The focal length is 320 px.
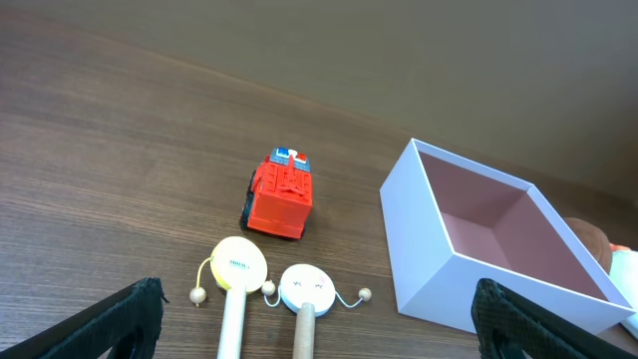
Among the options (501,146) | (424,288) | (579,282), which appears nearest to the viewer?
(424,288)

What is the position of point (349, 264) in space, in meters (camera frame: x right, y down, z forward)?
(0.031, 0.086, 0.331)

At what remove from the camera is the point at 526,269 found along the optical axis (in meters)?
0.397

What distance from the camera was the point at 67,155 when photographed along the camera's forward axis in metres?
0.310

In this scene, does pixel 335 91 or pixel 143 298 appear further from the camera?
pixel 335 91

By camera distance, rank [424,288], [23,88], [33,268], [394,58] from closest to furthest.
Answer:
[33,268] → [424,288] → [23,88] → [394,58]

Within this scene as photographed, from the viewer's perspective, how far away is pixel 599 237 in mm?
391

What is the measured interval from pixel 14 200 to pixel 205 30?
38.6 cm

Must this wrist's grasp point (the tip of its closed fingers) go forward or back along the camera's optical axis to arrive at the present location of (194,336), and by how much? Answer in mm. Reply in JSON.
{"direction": "forward", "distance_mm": 131}

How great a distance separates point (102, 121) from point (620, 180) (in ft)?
3.665

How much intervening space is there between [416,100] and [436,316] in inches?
17.68

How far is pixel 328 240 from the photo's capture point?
346 mm

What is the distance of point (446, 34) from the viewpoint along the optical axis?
564 mm

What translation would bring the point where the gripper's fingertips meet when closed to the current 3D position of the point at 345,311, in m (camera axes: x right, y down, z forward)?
(0.024, 0.083, 0.192)

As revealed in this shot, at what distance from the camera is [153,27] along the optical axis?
0.523 metres

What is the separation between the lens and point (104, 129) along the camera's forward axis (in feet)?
1.166

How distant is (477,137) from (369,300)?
0.539 m

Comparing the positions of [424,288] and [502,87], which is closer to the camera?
[424,288]

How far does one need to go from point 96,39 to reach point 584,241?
746mm

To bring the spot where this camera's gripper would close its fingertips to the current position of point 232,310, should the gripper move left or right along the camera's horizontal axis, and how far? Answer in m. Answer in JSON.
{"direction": "left", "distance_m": 0.061}

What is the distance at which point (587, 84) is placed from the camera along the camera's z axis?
0.644m

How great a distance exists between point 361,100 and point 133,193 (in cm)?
44.9

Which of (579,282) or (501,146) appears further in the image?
(501,146)

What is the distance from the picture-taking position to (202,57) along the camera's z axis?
55.7cm

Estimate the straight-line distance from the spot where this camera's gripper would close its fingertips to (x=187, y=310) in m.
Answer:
0.184

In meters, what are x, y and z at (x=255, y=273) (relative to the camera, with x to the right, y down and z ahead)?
(-0.053, 0.077, 0.268)

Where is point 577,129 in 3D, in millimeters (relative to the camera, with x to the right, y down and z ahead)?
(574, -114, 712)
